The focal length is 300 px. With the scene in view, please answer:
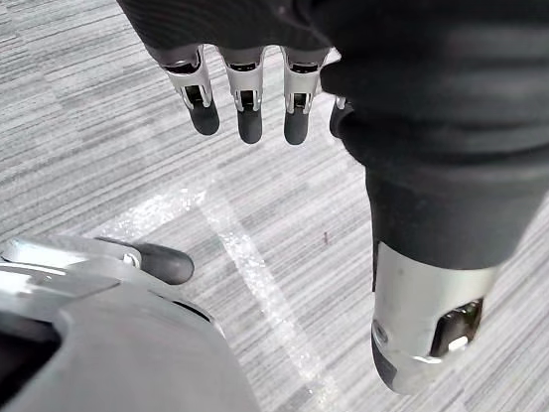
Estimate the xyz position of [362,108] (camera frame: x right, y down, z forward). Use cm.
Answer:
(1.8, -2.0, 6.3)

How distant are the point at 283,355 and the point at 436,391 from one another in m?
0.404

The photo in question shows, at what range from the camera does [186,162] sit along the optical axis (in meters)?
0.585

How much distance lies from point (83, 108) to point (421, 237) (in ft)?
2.075

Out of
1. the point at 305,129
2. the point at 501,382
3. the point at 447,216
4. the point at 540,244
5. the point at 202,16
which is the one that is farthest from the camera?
the point at 540,244

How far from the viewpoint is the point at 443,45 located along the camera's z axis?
1.82 inches

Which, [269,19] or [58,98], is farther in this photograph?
[58,98]

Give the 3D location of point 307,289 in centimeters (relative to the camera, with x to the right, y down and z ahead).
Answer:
(6.9, 17.7, 63.0)

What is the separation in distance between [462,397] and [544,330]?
1.102ft

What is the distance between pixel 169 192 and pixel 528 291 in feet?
3.178

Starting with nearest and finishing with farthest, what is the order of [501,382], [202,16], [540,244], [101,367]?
[202,16] < [101,367] < [501,382] < [540,244]

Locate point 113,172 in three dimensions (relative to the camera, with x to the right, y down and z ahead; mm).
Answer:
(-288, -60, 548)

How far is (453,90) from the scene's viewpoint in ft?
0.159

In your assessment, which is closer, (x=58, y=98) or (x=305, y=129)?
(x=305, y=129)

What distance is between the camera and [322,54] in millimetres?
127

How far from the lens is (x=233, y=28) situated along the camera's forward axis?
0.086m

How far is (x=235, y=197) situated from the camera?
607 mm

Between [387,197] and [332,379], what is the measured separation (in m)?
0.680

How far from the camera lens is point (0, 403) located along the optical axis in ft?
0.397

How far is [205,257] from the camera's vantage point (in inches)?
22.87

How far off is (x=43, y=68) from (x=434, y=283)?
27.22 inches

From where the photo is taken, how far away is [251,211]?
2.014ft

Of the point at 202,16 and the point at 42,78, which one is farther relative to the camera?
the point at 42,78
